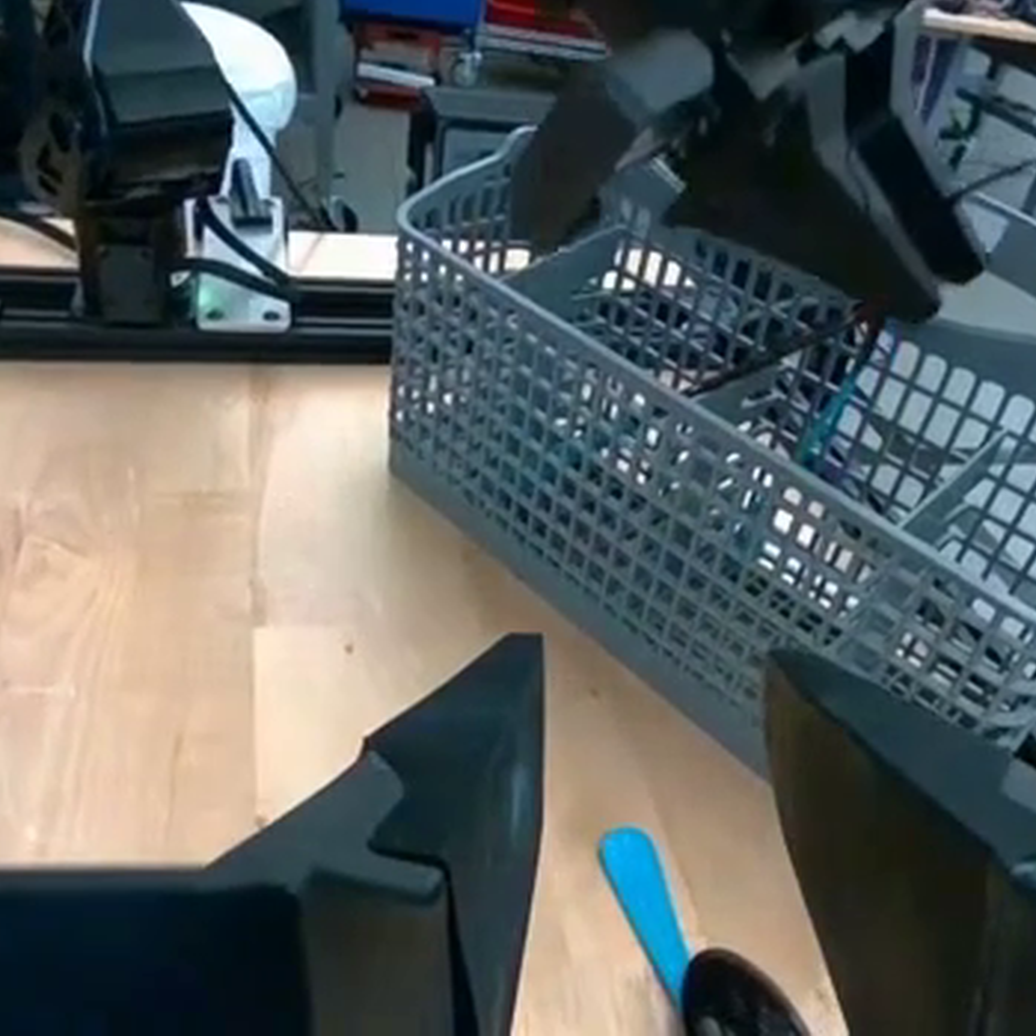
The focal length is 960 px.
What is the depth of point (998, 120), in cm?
409.1
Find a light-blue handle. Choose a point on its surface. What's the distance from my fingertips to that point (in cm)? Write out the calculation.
Where the fingertips would meet: at (657, 674), depth ≈ 10.9 cm
Light-blue handle: at (627, 853), depth ≈ 33.5 cm
Forward = object depth − fingertip depth = 33.5 − 10.9 = 22.6 cm
Right of the fingertips ≈ 1.2 cm
Down from the fingertips ≈ 10.1 cm
Straight-line distance = √(forward² + right² + down²) = √(22.6² + 1.2² + 10.1²) = 24.8 cm
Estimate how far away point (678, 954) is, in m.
0.310
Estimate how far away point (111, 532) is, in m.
0.420
